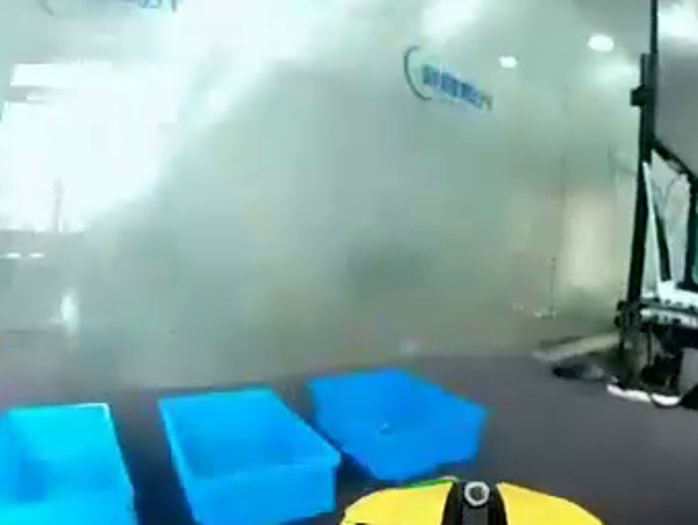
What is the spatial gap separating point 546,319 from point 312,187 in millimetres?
716

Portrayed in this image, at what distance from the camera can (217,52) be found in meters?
0.561

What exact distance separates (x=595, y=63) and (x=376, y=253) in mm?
952

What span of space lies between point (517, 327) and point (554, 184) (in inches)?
14.72

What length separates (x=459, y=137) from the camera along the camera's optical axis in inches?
32.20

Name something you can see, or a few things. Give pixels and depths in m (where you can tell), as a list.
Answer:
- dark table (635, 482): 0.304 m
- small nut (476, 492)

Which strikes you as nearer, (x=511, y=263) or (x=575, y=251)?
(x=511, y=263)

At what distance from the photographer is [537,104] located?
941 millimetres

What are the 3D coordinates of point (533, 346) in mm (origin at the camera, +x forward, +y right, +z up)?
(1012, 457, -210)

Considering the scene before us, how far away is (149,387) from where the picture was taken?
21.91 inches

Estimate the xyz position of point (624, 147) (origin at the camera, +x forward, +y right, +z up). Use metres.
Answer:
(1.210, 0.882, 0.405)

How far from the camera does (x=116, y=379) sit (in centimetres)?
53.3

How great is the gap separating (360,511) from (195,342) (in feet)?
1.826

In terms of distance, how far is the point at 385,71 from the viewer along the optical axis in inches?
27.96

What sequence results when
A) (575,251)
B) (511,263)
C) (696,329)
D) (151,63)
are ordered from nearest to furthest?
(151,63)
(696,329)
(511,263)
(575,251)

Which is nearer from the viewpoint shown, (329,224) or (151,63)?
(151,63)

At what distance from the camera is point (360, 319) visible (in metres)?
0.737

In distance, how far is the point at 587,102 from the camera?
1059 millimetres
